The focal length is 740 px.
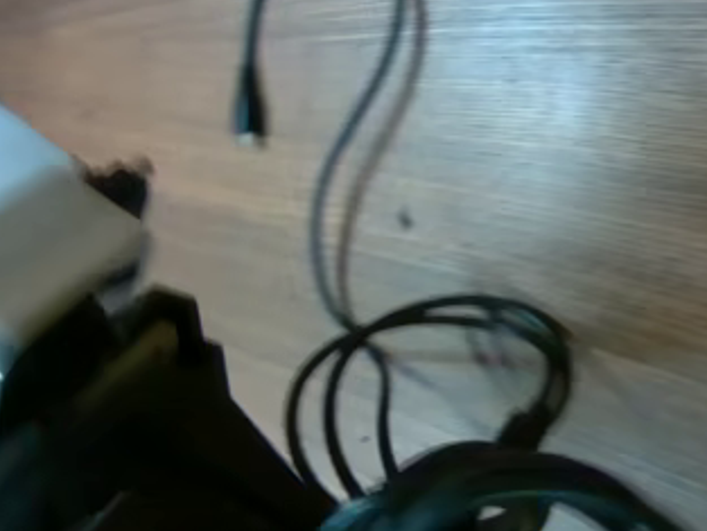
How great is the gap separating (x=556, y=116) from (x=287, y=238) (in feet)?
0.61

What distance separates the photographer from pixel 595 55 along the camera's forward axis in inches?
10.82

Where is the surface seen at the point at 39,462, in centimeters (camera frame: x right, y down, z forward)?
(-6.7, 4.3, 17.4)

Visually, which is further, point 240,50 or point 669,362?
point 240,50

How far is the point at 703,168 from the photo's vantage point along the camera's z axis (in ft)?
0.81

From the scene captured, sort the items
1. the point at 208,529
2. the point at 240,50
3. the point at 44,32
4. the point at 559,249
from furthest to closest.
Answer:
the point at 44,32 → the point at 240,50 → the point at 559,249 → the point at 208,529

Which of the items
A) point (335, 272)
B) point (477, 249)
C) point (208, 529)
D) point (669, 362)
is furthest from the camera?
point (335, 272)

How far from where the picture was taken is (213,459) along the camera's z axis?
0.602ft

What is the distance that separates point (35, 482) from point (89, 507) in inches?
0.48

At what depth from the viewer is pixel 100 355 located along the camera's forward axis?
7.60 inches

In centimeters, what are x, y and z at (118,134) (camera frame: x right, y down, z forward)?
(-16.1, -9.2, 56.0)

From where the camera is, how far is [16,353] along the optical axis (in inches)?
5.86

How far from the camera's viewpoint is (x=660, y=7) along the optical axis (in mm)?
253

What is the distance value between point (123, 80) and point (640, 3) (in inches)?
15.31

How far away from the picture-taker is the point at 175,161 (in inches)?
19.97

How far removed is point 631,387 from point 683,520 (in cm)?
5.5

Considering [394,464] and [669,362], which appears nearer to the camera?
[669,362]

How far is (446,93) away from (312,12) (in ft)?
0.34

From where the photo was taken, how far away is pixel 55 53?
618mm

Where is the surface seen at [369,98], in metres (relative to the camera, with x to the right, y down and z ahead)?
(0.010, -0.082, 0.369)

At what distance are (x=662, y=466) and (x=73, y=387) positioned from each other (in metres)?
0.21

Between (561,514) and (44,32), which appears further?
(44,32)

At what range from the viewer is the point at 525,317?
0.31 metres
